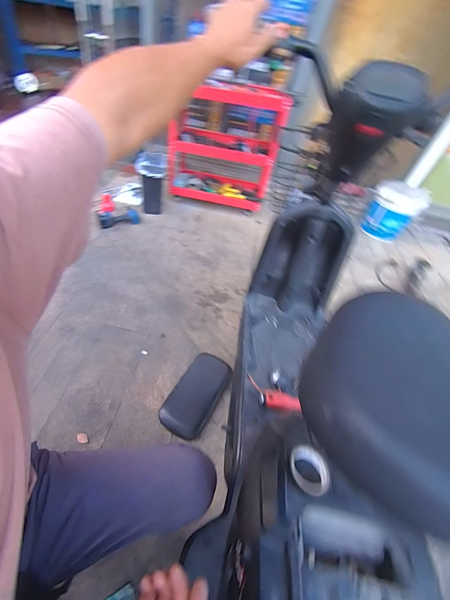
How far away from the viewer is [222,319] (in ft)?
4.088

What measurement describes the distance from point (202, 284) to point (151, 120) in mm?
1092

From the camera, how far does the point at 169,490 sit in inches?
17.81

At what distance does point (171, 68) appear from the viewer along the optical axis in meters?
0.300

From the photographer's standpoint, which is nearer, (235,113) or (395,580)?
(395,580)

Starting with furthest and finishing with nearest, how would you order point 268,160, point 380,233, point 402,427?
1. point 380,233
2. point 268,160
3. point 402,427

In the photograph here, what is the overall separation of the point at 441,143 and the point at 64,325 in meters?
2.164

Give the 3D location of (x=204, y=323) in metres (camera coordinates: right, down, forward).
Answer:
(-0.100, 0.098, 1.215)

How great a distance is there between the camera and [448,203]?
6.515ft

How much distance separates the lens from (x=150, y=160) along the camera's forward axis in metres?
1.654

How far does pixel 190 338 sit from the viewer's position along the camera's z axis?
1.142 metres

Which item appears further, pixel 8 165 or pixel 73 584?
pixel 73 584

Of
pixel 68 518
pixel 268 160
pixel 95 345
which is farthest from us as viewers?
pixel 268 160

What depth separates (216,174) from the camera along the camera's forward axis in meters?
1.984

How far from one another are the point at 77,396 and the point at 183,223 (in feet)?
3.849

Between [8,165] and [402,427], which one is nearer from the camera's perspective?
[8,165]

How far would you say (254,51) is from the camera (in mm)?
404

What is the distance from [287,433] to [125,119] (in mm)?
494

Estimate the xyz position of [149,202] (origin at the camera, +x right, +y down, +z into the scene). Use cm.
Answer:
(-49.6, -63.6, 169.3)

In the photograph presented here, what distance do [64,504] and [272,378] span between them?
0.497 metres

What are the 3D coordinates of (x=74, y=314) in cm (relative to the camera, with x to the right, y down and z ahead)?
(-64.4, 5.7, 109.1)

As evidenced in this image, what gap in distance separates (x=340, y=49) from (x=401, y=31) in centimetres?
31.7

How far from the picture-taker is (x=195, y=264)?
4.836ft
